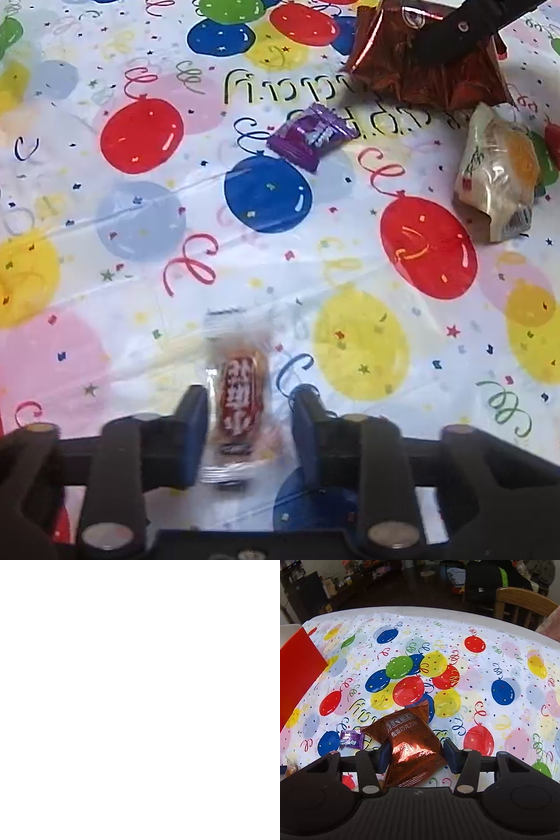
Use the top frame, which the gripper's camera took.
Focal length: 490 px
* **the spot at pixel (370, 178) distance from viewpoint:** 21.6 cm
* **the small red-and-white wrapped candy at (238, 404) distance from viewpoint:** 15.1 cm
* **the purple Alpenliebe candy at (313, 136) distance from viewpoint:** 21.5 cm
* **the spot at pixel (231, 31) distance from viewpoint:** 26.7 cm
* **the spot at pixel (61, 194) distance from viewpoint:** 20.2 cm
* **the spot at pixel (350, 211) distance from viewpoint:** 20.6 cm
